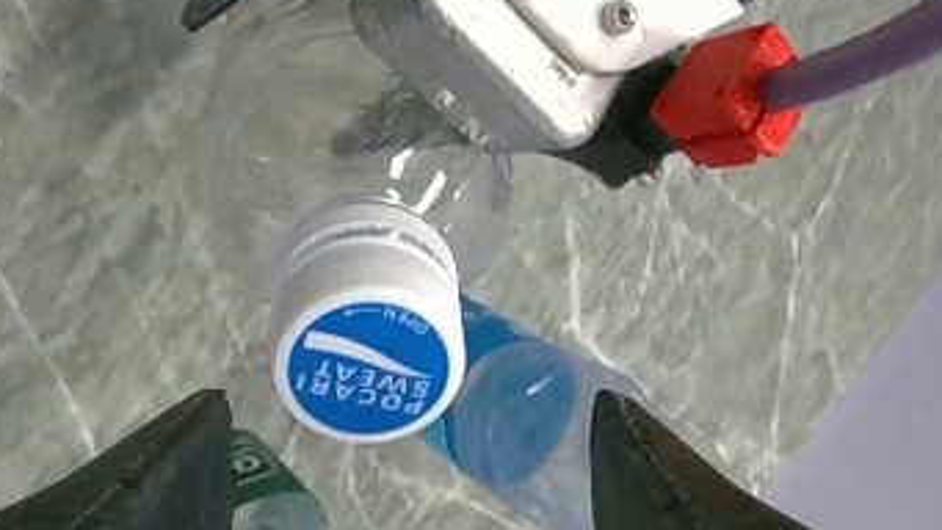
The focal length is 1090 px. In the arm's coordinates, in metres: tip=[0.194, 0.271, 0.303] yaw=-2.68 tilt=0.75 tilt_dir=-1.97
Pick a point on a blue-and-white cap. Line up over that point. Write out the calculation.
Blue-and-white cap: at (366, 354)
Going straight down, the gripper lands at: (338, 365)
Gap right in the image ≈ 0.004 m
Gap up in the image ≈ 0.000 m
Image right, in the arm's axes = (cos(yaw), sin(yaw)) = (cos(-2.68), sin(-2.68)) = (-0.895, -0.445)
Image up, in the arm's axes = (-sin(yaw), cos(yaw)) = (0.445, -0.895)
Move = gap right * image right + gap up * image up = 0.004 * (-0.895, -0.445) + 0.000 * (0.445, -0.895) = (-0.004, -0.002) m
Target = tip + move = (0.194, 0.271) + (-0.004, -0.002) = (0.190, 0.269) m
Distance to move = sqrt((-0.004)^2 + (-0.002)^2) = 0.004 m
Lined up already (within 0.02 m)? 0.004 < 0.02, so yes
